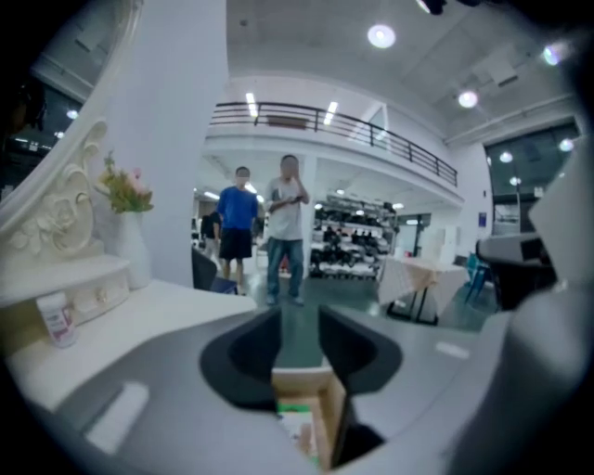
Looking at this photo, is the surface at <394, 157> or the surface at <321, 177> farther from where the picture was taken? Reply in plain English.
The farther one is the surface at <321, 177>.

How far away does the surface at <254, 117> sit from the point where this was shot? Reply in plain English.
Estimated at 2.3 m.

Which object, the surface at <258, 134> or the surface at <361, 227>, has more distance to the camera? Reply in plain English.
the surface at <361, 227>

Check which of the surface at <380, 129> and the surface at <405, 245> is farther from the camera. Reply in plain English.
The surface at <405, 245> is deeper.

